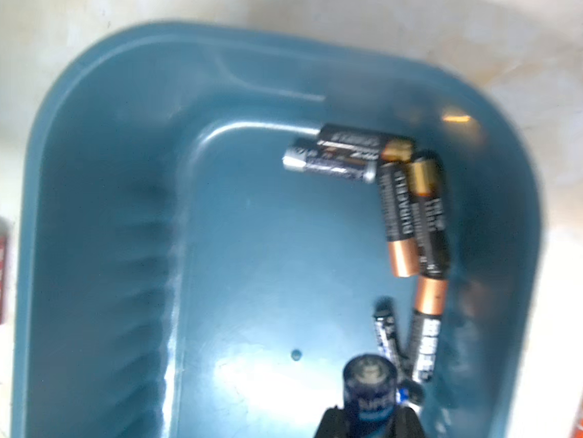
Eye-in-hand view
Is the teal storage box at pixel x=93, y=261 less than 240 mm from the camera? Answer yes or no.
Yes.
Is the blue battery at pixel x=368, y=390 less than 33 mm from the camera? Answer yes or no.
No.
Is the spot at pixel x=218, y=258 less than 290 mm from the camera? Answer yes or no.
Yes.
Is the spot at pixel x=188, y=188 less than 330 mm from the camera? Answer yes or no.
Yes.
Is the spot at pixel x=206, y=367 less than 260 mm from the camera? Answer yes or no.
Yes.
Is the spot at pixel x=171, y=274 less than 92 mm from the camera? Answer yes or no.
No.
